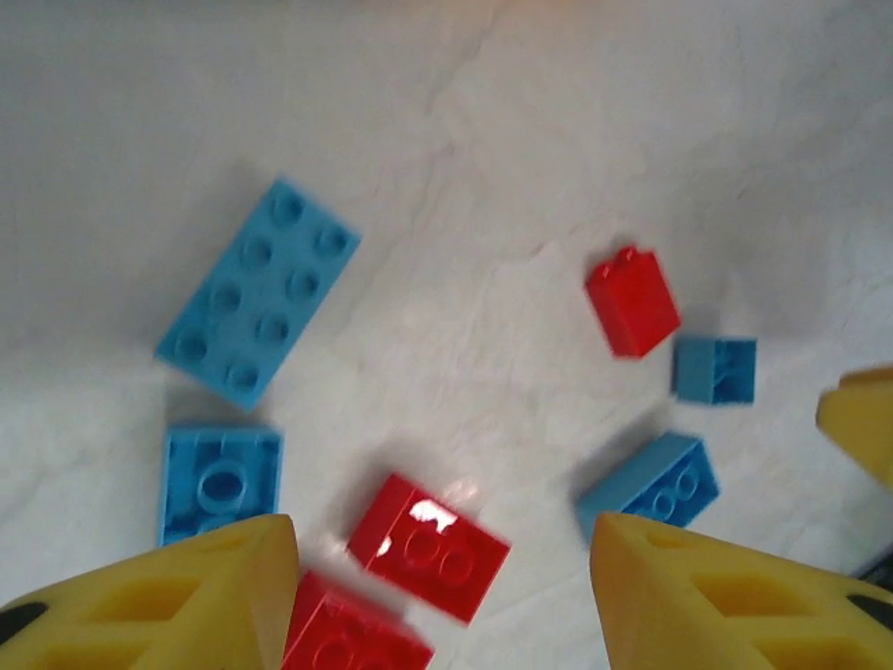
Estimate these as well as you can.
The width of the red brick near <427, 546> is 0.031 m.
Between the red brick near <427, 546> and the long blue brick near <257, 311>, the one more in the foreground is the long blue brick.
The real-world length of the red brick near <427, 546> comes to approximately 0.052 m.
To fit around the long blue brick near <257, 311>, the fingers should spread 0.031 m.
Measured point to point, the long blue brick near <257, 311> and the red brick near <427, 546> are 0.096 m apart.
